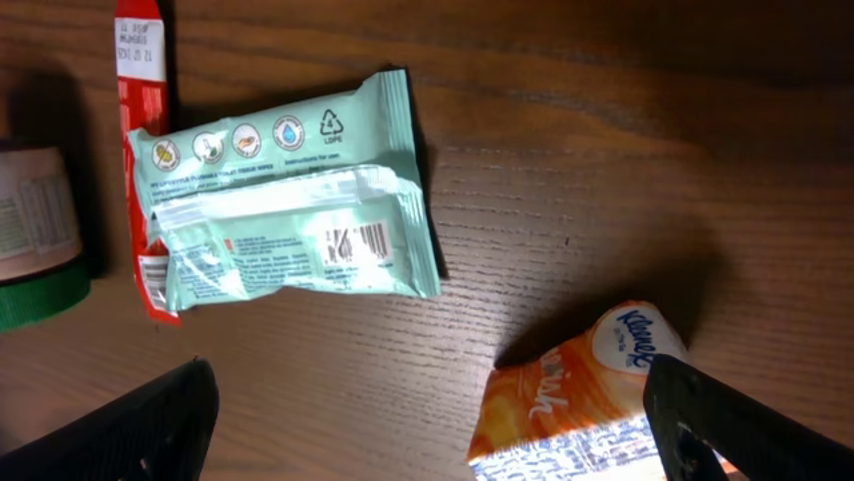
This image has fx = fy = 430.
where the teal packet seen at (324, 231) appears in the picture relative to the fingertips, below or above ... Above
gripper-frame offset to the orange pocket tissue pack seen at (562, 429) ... 4 cm to the right, 3 cm down, 2 cm forward
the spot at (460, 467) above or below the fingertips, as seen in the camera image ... Below
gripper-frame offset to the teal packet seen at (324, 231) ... 4 cm to the left, 0 cm up, 8 cm forward
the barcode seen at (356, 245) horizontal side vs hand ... Left
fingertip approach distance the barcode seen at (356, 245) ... 8 cm
